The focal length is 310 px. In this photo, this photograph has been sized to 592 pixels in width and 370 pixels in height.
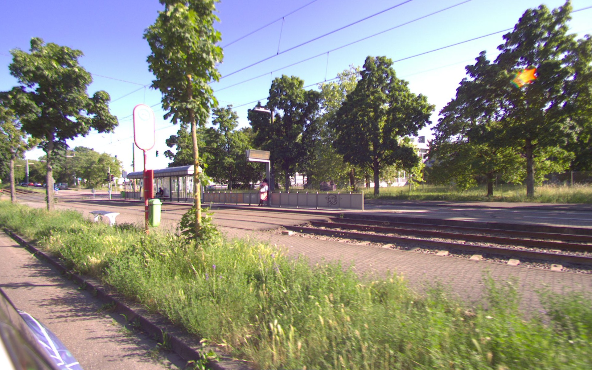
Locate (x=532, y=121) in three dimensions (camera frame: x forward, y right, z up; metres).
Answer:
(19.13, 15.02, 3.76)

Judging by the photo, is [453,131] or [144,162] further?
[453,131]

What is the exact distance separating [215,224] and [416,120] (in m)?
21.3

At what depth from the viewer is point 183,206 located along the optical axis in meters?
22.9

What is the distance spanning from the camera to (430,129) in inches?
1058

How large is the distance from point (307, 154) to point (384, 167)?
870 cm

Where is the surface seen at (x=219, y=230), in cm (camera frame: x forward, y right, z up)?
(936, -219, -138)

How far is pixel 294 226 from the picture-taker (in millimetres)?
11293

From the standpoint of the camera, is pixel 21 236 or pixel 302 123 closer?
pixel 21 236

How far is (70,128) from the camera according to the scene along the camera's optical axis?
1256 cm

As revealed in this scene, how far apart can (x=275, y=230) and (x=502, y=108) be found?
2166 cm

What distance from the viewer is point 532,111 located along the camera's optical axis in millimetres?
19054

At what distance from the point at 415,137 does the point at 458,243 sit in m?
21.9

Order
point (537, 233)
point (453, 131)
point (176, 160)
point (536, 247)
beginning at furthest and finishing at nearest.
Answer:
point (176, 160) > point (453, 131) > point (537, 233) > point (536, 247)

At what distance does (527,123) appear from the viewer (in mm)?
19419

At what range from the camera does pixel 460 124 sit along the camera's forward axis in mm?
24512

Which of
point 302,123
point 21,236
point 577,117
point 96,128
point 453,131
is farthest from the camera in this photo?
point 302,123

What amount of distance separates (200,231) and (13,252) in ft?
14.5

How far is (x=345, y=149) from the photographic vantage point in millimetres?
27906

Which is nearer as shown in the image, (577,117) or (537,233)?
(537,233)

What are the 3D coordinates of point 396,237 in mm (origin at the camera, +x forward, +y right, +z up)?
(9134, 3110, -1537)

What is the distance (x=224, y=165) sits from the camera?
42.1 metres

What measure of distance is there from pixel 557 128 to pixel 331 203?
1729 cm
